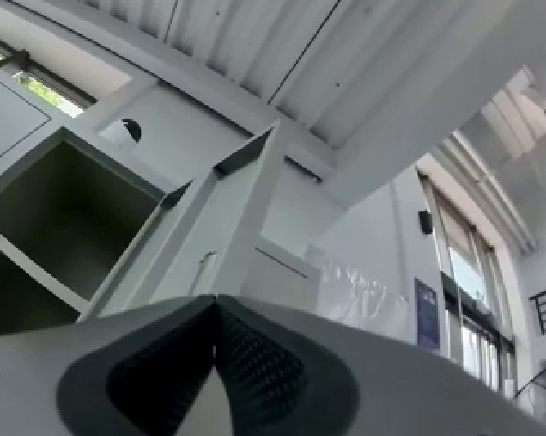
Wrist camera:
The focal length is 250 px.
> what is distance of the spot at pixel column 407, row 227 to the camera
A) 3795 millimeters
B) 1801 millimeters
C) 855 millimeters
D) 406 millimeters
B
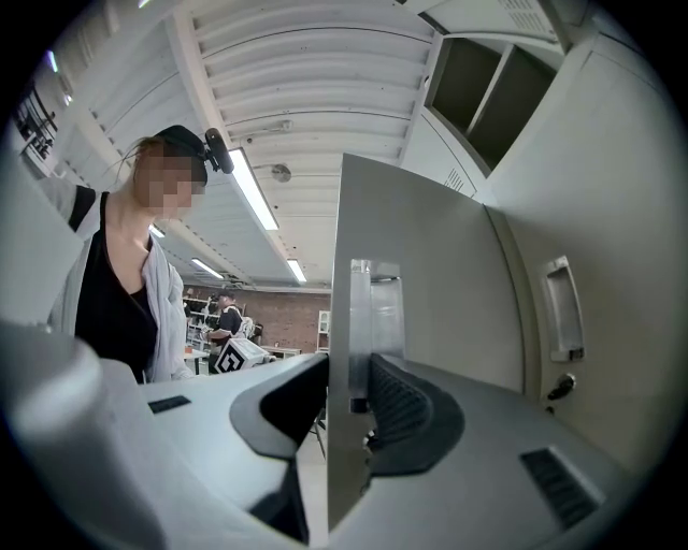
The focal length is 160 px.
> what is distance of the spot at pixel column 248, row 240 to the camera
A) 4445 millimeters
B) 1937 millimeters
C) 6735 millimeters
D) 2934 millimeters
D
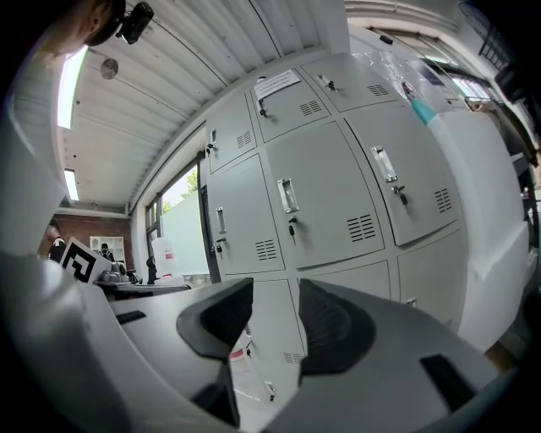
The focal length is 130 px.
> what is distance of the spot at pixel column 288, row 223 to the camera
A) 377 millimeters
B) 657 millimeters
A
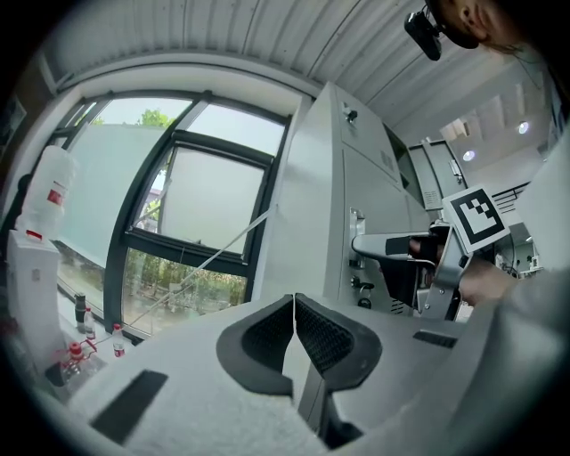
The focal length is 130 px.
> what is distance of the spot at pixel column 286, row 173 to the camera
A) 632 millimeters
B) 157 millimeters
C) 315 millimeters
A
